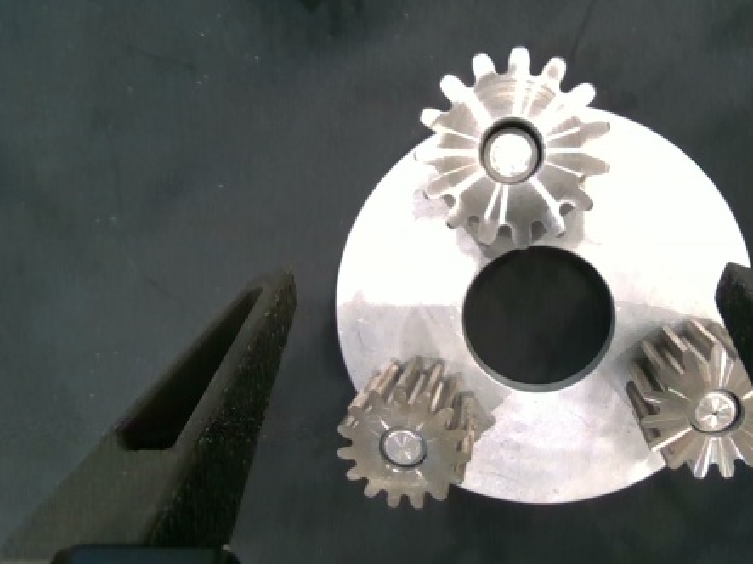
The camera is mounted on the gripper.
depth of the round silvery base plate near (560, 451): 190 millimeters
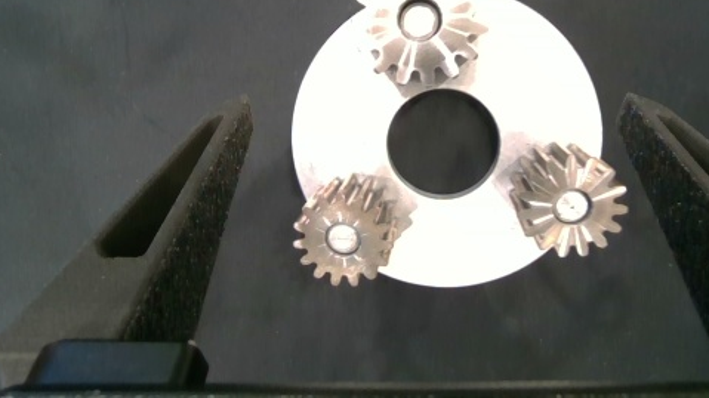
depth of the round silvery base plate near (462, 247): 219 millimeters
